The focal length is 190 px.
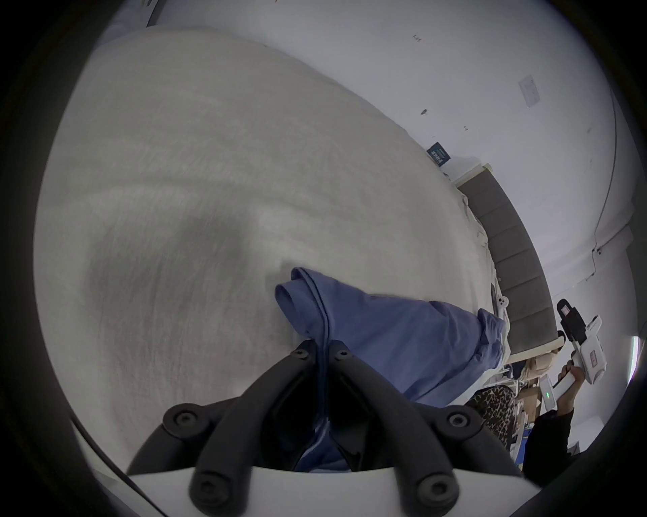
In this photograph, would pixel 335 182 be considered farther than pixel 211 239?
Yes

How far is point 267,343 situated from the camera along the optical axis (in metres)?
0.111

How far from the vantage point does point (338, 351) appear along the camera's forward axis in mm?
91

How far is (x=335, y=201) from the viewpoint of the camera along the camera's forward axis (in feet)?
0.656

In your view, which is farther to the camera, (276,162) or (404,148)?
(404,148)

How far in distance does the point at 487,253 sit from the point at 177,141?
3.902 ft

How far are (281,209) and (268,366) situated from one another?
0.393 ft

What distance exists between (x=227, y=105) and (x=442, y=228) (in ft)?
1.652

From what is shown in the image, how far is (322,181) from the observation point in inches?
7.90

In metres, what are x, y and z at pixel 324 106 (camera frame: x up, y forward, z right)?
(0.305, 0.301, 0.000)

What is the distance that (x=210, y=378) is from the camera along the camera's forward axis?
8.2cm

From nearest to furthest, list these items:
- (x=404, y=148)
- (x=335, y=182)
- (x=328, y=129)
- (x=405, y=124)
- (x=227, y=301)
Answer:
(x=227, y=301) < (x=335, y=182) < (x=328, y=129) < (x=404, y=148) < (x=405, y=124)

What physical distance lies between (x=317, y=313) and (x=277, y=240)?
63mm

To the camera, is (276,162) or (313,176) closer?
(276,162)

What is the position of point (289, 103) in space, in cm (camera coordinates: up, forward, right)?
(24.9, 23.5, -5.5)

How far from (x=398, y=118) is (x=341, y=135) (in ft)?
2.891

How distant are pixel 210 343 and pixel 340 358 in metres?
0.074

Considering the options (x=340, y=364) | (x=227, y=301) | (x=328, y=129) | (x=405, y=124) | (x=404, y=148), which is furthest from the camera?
(x=405, y=124)

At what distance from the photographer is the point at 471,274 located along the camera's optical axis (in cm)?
47.8

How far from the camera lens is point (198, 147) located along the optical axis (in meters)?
0.125

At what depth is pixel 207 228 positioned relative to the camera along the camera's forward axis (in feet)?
0.370

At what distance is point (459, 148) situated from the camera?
0.912m

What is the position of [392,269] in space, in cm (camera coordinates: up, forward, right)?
(-1.2, 21.8, 8.1)
